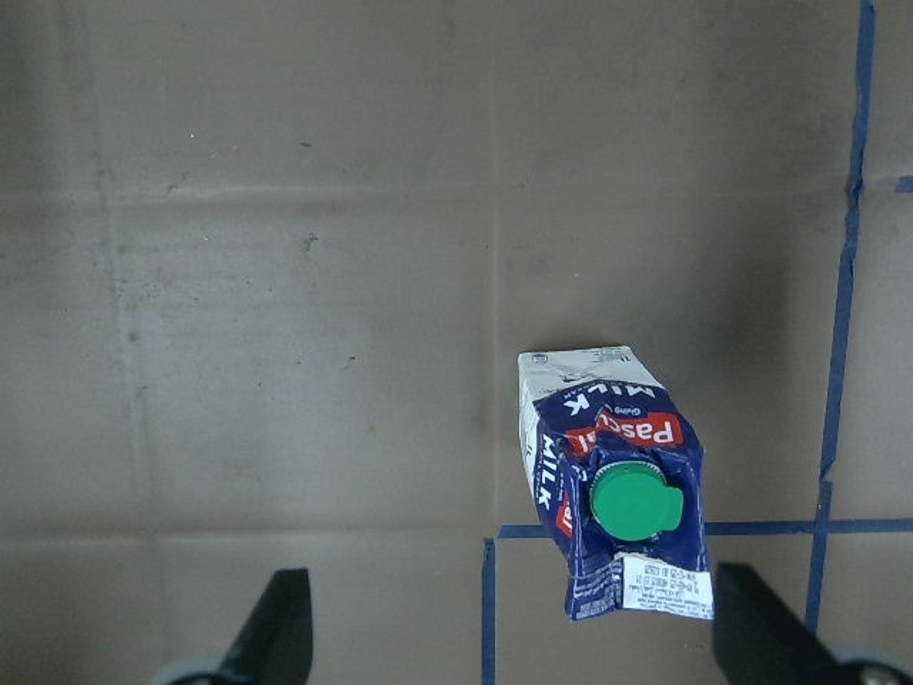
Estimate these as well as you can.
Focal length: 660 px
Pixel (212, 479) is 0.0 cm above the work surface.
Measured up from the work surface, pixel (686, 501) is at 18.7 cm.
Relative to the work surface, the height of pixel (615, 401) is 14.2 cm.
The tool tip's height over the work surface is 28.0 cm.
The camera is 42.2 cm above the work surface.
